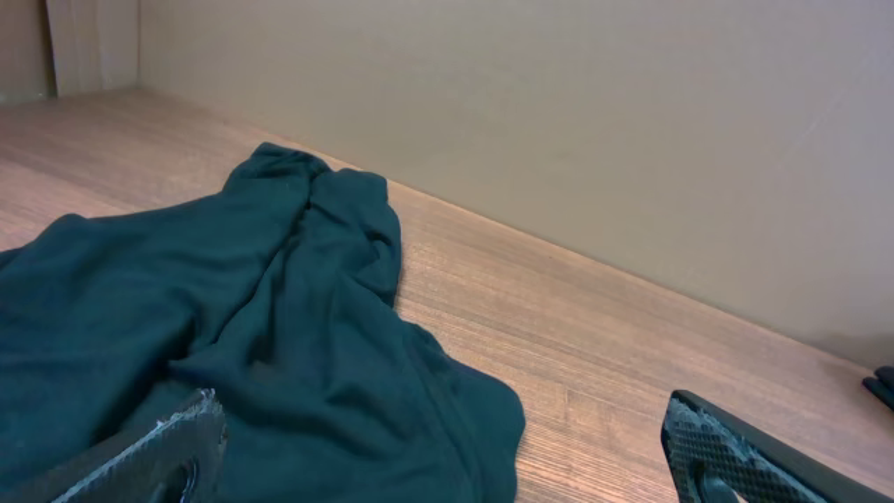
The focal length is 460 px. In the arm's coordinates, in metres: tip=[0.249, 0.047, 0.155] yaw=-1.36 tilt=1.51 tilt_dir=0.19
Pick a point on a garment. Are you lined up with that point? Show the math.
Garment: pixel (221, 292)
Going straight down, the gripper lands: below the picture
Offset right in the picture ≈ -0.113 m
Offset up in the picture ≈ 0.186 m
Picture right, in the arm's axes = (cos(yaw), sin(yaw)) = (cos(-1.36), sin(-1.36)) = (0.209, -0.978)
Picture up, in the arm's axes = (-sin(yaw), cos(yaw)) = (0.978, 0.209)
Move = offset right × picture right + offset up × picture up = -0.113 × (0.209, -0.978) + 0.186 × (0.978, 0.209) = (0.158, 0.149) m
Target = tip + move = (0.249, 0.047) + (0.158, 0.149) = (0.407, 0.196) m
Distance to move = √(0.158² + 0.149²) = 0.217 m
Lined up (within 0.02 m)? 0.217 ≥ 0.02, so no
